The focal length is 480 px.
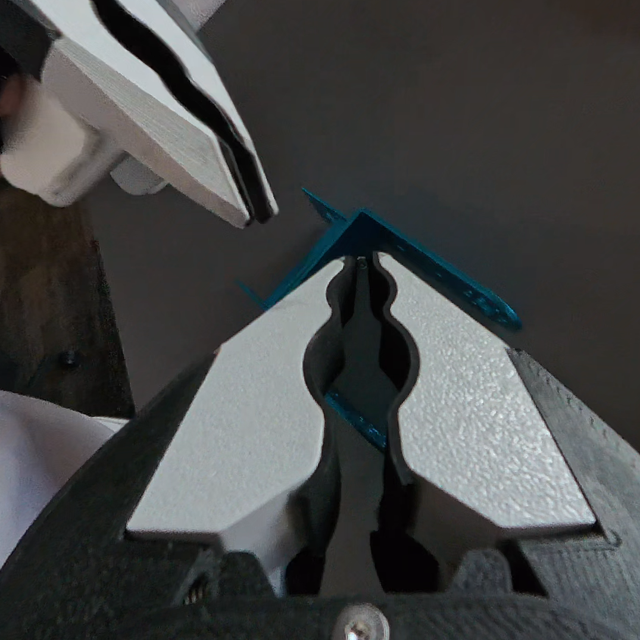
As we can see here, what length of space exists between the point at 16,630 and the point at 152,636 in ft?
0.058

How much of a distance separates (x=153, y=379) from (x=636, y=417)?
175 millimetres

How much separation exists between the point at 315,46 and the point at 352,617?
0.805ft

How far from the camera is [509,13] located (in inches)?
7.50

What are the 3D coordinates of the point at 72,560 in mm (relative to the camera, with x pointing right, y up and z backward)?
(-31, -30, -66)

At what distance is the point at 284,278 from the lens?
0.643 ft

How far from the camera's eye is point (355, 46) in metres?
0.221

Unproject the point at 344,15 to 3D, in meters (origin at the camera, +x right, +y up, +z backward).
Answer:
(0.014, 0.152, -0.231)

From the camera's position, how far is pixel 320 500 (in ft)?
0.243

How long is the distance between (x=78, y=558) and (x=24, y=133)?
0.143m

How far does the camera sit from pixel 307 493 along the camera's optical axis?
7.1cm

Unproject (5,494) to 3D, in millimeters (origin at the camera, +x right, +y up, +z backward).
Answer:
(-131, -73, -224)

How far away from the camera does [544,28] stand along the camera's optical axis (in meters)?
0.181

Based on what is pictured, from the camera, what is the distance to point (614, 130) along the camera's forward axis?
0.157 m

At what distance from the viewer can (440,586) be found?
13.8cm

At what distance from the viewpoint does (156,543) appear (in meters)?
0.067
